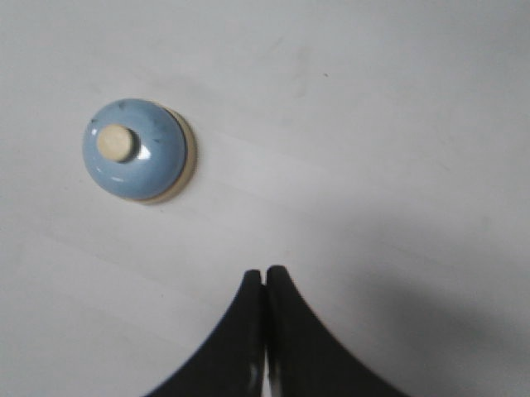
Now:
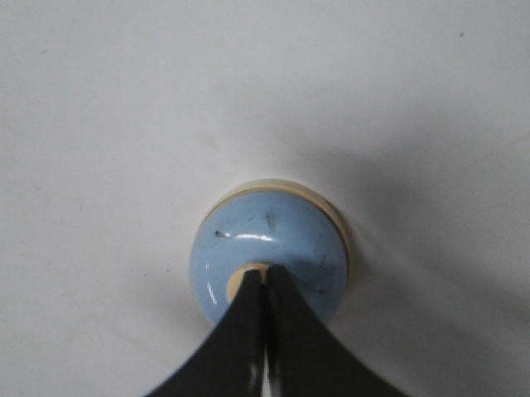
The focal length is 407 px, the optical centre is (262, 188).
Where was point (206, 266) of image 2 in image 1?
[89, 142]
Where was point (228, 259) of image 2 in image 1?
[100, 132]
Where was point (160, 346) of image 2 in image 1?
[83, 237]
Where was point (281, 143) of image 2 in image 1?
[142, 83]
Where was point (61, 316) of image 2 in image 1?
[12, 231]
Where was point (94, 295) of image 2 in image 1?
[34, 210]
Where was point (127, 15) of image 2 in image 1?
[40, 28]
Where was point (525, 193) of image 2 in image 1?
[288, 83]
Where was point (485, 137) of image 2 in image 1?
[258, 56]
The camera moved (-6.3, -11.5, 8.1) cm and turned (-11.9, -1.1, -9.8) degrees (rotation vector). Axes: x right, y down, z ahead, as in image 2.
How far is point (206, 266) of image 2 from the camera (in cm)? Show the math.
Match in image 1: (89, 142)
Lens distortion: small
Without the rotation = (89, 142) rotated by (11.9, 1.1, 9.8) degrees = (107, 24)
Disparity in y = 24 - 266 = -242 px
Pixels from centre = 24 - 188 = -164 px
Depth = (focal length * move down - pixels from centre * move ahead) / disparity = (407 * (-11.5) - (-164) * 8.1) / (-242) = (-4680.5 - (-1328.4)) / (-242) = -3352.1 / (-242) = 13.9 cm
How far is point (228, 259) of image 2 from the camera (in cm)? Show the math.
Match in image 1: (100, 132)
Lens distortion: small
Without the rotation = (100, 132) rotated by (11.9, 1.1, 9.8) degrees = (120, 15)
Disparity in y = 15 - 259 = -244 px
Pixels from centre = 15 - 188 = -173 px
Depth = (focal length * move down - pixels from centre * move ahead) / disparity = (407 * (-11.5) - (-173) * 8.1) / (-244) = (-4680.5 - (-1401.3)) / (-244) = -3279.2 / (-244) = 13.4 cm
